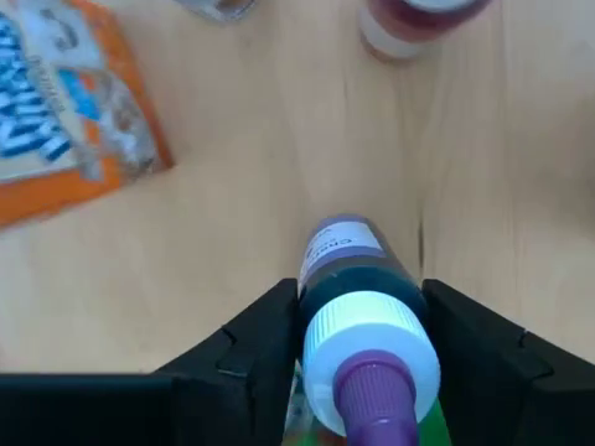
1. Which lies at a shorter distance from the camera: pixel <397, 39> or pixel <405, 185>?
Pixel <397, 39>
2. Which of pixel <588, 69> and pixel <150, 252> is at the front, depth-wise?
Pixel <588, 69>
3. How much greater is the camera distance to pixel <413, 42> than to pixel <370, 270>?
Approximately 2.6 cm
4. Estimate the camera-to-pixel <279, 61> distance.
Approximately 17.4 cm
